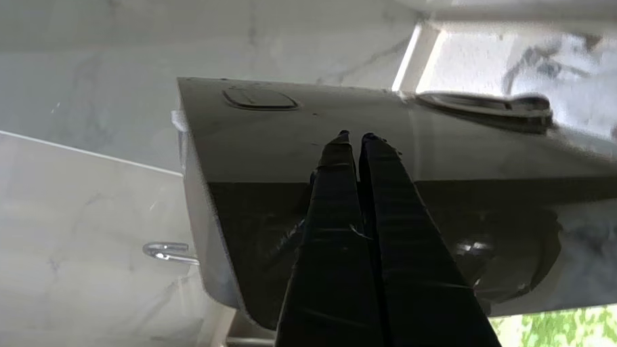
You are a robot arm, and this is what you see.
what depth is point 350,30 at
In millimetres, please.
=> The depth of point 350,30 is 745 millimetres.
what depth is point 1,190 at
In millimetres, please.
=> The depth of point 1,190 is 1096 millimetres.
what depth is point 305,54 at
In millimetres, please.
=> The depth of point 305,54 is 737 millimetres.
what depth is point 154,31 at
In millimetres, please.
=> The depth of point 154,31 is 651 millimetres.
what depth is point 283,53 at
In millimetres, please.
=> The depth of point 283,53 is 725 millimetres.
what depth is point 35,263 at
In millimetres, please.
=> The depth of point 35,263 is 1190 millimetres.
